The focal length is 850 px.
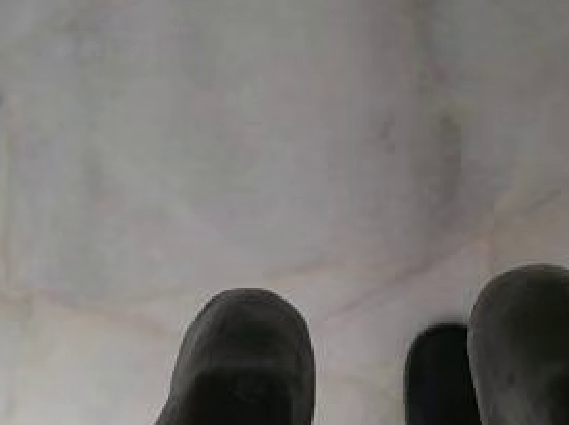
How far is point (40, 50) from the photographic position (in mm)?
696

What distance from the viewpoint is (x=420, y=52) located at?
2.133ft

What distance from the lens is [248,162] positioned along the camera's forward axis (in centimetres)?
66.6

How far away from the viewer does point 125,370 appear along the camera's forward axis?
0.675 meters

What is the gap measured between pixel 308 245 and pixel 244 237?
5.1 cm

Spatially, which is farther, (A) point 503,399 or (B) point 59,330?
(B) point 59,330

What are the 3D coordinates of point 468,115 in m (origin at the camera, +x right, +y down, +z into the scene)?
(0.139, -0.073, 0.643)

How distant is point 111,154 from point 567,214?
35.7 cm

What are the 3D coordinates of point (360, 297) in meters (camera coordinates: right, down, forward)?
(0.059, 0.066, 0.649)

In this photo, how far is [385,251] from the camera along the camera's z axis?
648mm

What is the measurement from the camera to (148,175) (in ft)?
2.225

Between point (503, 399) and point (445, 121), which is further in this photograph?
point (445, 121)

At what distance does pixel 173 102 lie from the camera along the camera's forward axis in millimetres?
677

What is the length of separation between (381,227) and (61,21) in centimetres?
30.0

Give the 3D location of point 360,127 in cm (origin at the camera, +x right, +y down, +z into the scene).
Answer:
(5.9, -6.4, 65.4)

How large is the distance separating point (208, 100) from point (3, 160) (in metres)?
0.174

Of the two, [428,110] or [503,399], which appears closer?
[503,399]

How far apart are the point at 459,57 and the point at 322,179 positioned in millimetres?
139

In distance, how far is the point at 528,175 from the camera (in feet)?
2.082

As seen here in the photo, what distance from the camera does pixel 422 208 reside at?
0.645 m

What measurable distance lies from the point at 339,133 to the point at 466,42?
0.385ft
